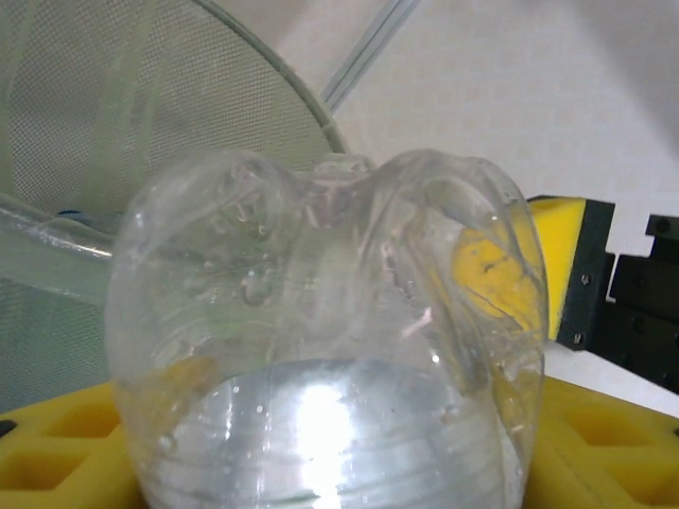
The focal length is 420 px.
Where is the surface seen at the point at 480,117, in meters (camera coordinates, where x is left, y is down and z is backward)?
(-0.243, -0.232, -0.708)

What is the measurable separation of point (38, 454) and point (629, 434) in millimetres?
88

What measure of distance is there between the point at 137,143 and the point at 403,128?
544mm

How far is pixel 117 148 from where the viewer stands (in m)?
0.371

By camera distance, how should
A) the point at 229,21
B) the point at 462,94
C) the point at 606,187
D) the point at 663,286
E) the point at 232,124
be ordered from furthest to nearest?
the point at 462,94, the point at 606,187, the point at 232,124, the point at 229,21, the point at 663,286

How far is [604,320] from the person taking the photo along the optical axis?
17.7 cm

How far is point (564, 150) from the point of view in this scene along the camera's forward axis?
0.638 meters

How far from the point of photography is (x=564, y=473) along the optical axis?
0.056 meters

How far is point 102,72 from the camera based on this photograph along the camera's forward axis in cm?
31.9

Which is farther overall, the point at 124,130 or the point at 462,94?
the point at 462,94

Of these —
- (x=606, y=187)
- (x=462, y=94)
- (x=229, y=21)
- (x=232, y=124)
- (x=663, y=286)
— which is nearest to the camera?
(x=663, y=286)

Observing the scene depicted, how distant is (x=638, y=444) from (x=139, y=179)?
419mm

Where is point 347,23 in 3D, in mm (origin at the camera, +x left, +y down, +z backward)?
(-17, -406, -731)

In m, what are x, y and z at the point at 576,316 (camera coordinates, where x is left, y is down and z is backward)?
(-0.103, 0.028, -0.178)

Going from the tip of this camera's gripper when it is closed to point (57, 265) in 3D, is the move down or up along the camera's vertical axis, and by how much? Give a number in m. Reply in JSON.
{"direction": "up", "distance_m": 0.025}

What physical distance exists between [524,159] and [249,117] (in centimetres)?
50.8

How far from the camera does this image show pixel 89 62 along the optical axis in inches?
12.22

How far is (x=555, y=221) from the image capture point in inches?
6.67

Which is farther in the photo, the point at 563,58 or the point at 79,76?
the point at 563,58

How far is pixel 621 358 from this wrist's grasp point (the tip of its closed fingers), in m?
0.138

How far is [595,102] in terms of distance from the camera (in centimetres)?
60.4

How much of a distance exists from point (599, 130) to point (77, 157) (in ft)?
2.198

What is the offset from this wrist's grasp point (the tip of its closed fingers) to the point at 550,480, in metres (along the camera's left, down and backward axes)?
(-0.029, 0.003, 0.036)

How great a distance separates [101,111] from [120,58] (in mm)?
52

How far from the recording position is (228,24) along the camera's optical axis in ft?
1.027

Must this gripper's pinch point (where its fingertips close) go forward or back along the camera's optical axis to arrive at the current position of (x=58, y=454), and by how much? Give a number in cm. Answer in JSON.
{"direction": "back", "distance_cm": 3.6}

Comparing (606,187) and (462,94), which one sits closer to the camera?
(606,187)
